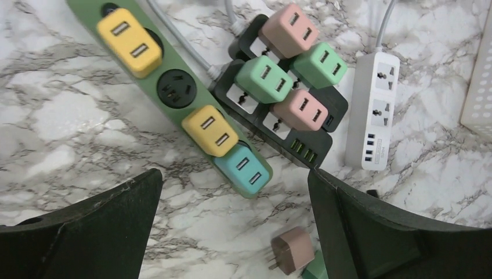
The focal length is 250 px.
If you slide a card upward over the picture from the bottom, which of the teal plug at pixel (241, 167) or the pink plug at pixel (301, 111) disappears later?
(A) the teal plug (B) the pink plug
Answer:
B
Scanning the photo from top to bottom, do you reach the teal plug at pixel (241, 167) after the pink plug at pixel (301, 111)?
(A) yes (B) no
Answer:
A
